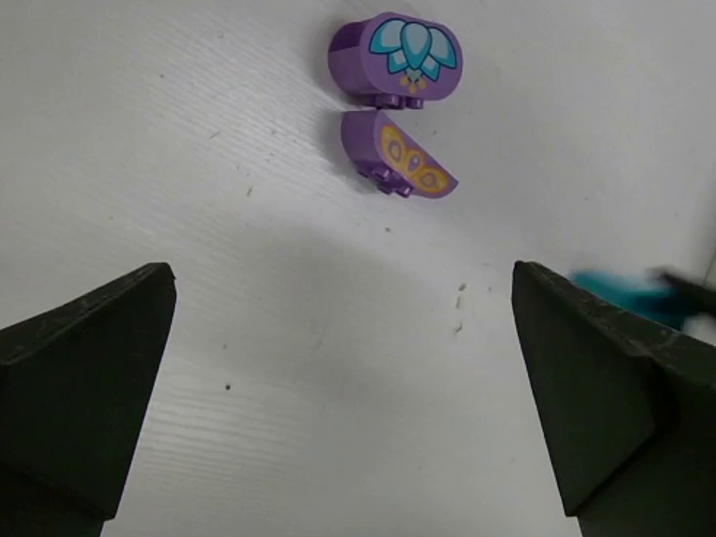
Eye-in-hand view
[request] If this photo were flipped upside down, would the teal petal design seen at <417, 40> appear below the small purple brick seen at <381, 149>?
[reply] Yes.
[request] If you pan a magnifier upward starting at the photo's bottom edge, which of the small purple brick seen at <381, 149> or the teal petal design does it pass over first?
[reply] The small purple brick.
